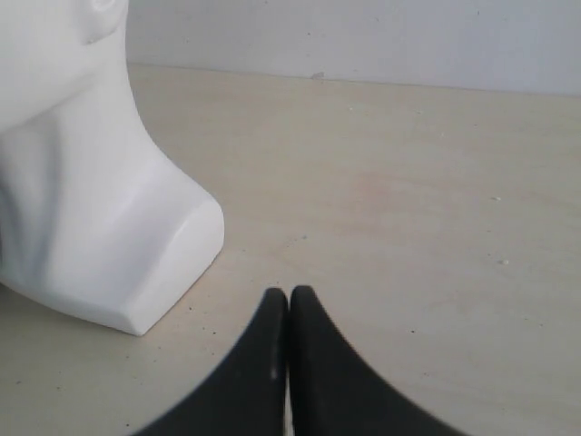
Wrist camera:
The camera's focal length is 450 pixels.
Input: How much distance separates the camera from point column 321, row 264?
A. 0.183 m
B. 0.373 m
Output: B
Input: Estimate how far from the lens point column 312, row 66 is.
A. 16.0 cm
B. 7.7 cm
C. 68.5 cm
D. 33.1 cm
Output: C
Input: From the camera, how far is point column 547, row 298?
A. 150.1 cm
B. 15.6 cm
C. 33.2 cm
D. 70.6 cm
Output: C
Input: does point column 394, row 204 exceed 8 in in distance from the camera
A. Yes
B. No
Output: A
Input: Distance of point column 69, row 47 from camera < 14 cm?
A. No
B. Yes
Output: A
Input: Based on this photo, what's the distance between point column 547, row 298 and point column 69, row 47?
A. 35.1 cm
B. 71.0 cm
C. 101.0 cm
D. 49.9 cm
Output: A
